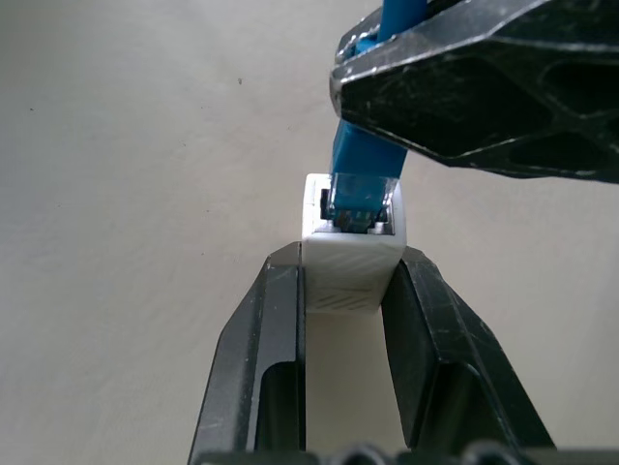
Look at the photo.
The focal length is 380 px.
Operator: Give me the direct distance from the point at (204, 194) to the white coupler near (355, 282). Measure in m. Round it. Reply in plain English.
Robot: I get 0.05 m.
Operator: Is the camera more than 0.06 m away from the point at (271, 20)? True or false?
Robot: True.
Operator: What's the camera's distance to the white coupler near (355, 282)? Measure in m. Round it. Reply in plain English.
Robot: Maybe 0.09 m.
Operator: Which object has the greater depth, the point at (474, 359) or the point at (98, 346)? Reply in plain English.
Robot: Looks like the point at (98, 346).
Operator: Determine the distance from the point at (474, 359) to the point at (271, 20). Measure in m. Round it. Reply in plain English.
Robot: I'd say 0.12 m.
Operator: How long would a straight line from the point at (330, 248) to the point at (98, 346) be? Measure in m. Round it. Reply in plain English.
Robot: Looks like 0.06 m.
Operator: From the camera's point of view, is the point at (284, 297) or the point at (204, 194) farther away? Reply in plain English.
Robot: Probably the point at (204, 194).
